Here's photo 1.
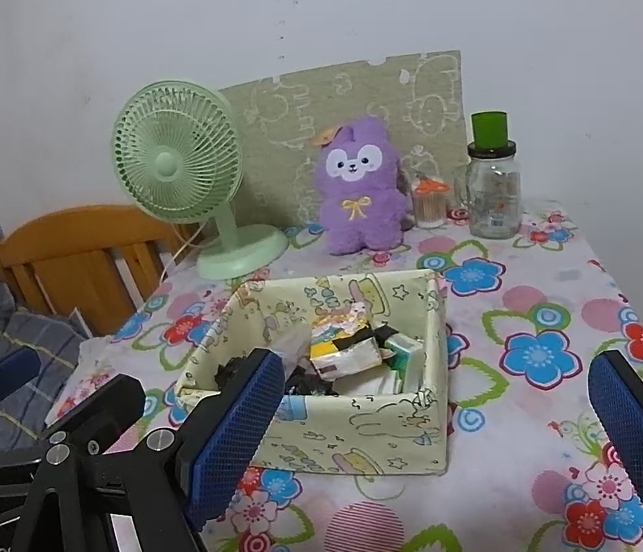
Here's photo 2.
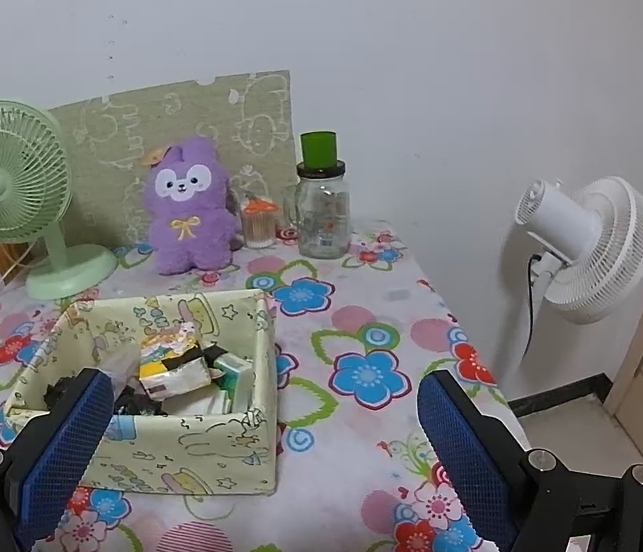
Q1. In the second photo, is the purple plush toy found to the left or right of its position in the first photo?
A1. left

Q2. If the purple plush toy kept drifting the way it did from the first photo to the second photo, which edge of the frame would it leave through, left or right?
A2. left

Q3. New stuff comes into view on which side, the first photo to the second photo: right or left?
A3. right

